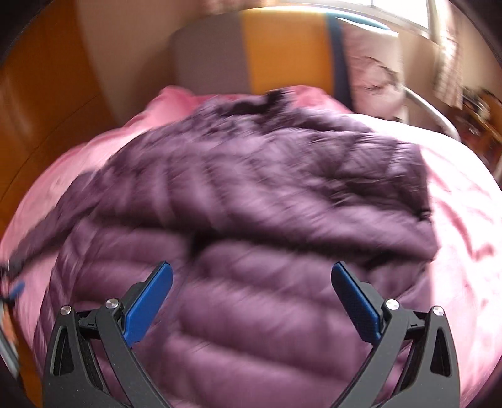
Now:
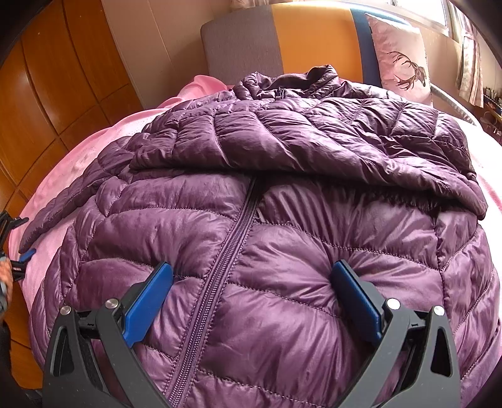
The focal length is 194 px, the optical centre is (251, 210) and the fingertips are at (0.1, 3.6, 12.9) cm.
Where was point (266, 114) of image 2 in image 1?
[210, 166]
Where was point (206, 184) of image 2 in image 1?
[157, 240]
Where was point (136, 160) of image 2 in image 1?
[101, 208]
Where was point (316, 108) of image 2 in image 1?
[264, 151]
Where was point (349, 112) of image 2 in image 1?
[297, 154]
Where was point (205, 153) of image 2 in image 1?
[153, 210]
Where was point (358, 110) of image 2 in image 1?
[306, 149]
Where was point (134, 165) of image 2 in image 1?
[100, 213]
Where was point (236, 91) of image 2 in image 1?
[194, 119]
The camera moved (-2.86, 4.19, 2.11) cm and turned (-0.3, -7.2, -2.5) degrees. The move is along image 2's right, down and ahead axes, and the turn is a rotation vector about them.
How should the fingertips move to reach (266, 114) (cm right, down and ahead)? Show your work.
Same point in image 1: (210, 166)
Lens distortion: too large to triangulate
Depth: about 16.0 cm
Right of the camera: about 1.4 cm
Down from the camera: about -8.8 cm
Offset = (right, down, depth) - fingertips = (1.4, -8.8, 16.0) - (0.1, 3.6, 12.9) = (1.3, -12.4, 3.1) cm
Between the fingers? no
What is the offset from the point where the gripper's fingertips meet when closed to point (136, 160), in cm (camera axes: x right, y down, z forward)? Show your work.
Same point in image 1: (101, 208)
Lens distortion: too large to triangulate
Depth: about 17.7 cm
Right of the camera: about -12.4 cm
Down from the camera: about -5.4 cm
Offset = (right, down, depth) - fingertips = (-12.4, -5.4, 17.7) - (0.1, 3.6, 12.9) = (-12.5, -9.0, 4.8) cm
Between the fingers? no
